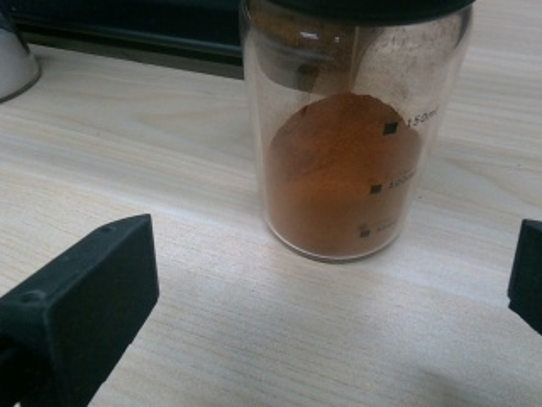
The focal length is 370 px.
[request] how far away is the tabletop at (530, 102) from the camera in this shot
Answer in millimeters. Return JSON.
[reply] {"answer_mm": 256}
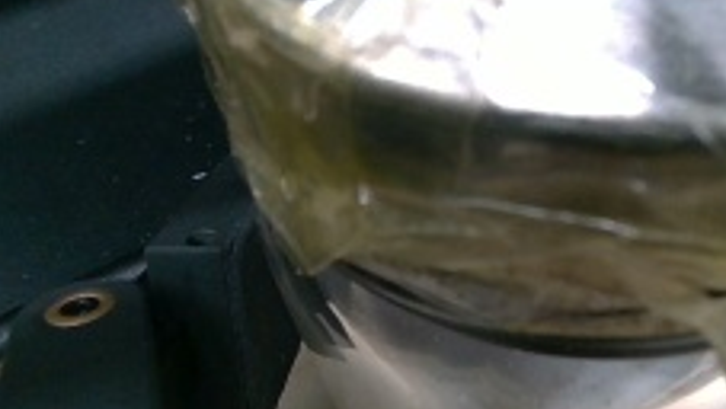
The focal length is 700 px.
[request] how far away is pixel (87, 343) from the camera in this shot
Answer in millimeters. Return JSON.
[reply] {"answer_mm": 70}
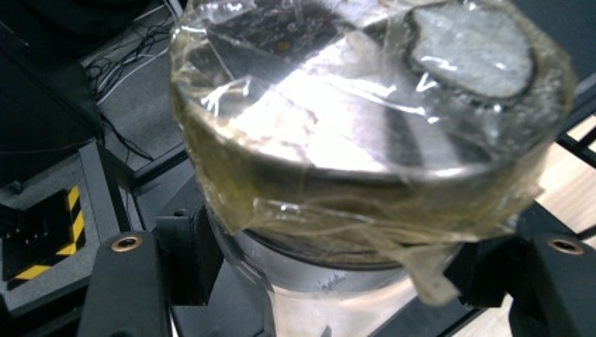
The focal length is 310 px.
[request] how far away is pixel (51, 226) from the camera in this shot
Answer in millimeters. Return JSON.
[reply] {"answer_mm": 1201}
